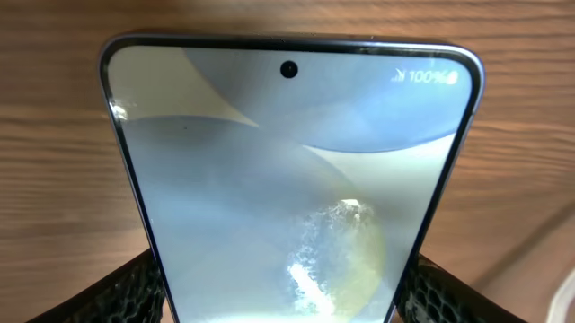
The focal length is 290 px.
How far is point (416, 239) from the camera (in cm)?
7.9
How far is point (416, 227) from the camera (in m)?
0.077
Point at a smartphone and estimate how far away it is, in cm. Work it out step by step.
Pixel: (290, 135)
Opposite edges: (129, 177), (446, 182)
Size in the image = √((446 - 129)² + (182 - 177)²) = 317 px
Real size ≈ 7.7 cm
Distance from the camera = focal length × real size / size in the image = 290 × 7.7 / 317 = 7.0 cm
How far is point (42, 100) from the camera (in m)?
0.142
